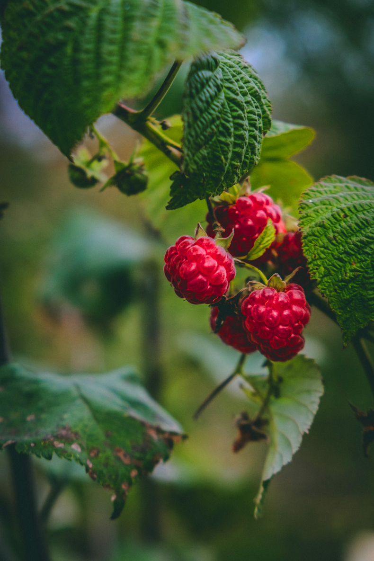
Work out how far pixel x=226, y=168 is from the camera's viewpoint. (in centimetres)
around 10.1 centimetres

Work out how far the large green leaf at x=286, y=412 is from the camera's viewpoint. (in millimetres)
around 128 millimetres

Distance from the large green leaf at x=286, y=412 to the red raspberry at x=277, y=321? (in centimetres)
around 3.8 centimetres

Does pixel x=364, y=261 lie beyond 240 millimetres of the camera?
no

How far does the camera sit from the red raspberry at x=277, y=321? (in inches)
around 4.1 inches

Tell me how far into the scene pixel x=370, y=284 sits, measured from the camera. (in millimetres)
around 105 millimetres

